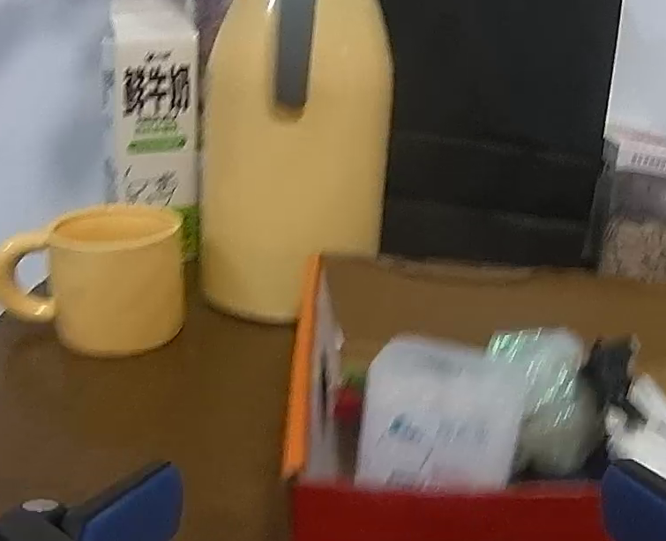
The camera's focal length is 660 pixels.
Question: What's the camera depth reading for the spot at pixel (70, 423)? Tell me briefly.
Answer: Approximately 343 mm.

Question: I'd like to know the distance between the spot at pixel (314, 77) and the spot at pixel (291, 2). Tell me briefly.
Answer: ~62 mm

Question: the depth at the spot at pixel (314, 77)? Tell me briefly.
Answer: 419 mm, roughly.

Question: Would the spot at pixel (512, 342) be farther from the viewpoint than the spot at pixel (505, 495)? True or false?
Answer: True

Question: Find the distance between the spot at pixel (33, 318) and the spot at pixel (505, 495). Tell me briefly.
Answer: 358 mm

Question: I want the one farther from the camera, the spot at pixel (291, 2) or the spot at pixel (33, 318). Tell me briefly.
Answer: The spot at pixel (33, 318) is further.

